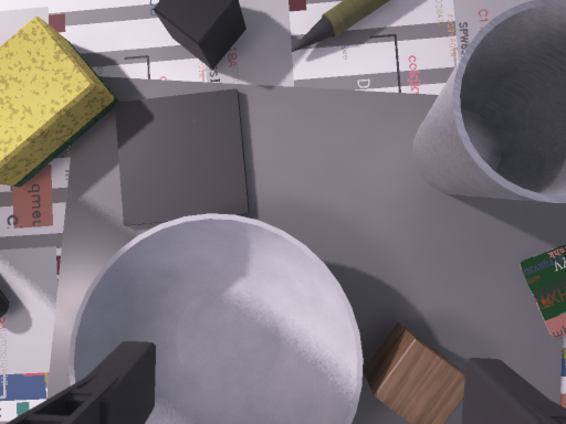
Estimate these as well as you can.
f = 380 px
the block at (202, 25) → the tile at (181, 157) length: 3.3 inches
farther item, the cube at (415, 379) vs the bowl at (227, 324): the bowl
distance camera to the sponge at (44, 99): 9.3 inches
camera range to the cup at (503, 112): 9.3 inches
